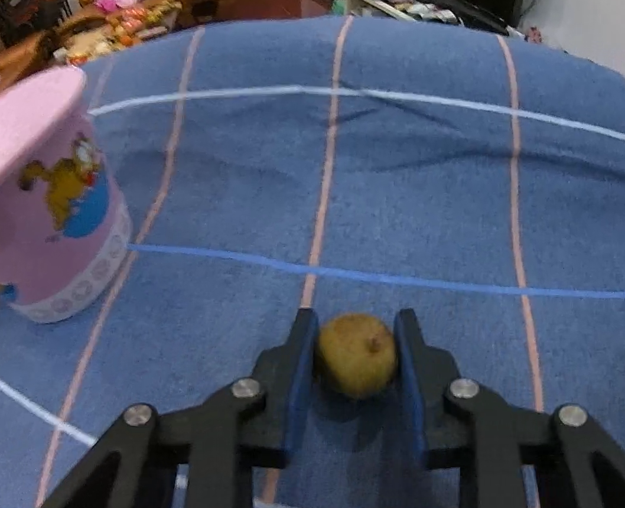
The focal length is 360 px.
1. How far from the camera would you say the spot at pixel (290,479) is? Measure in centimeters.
about 9.9 centimeters
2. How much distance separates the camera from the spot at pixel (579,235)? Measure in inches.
about 5.6 inches
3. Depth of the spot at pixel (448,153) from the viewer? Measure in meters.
about 0.156 meters
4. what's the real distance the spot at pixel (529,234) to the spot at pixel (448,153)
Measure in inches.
about 2.2 inches
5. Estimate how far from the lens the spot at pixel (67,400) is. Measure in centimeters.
about 11.5 centimeters
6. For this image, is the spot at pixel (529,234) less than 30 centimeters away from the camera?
yes
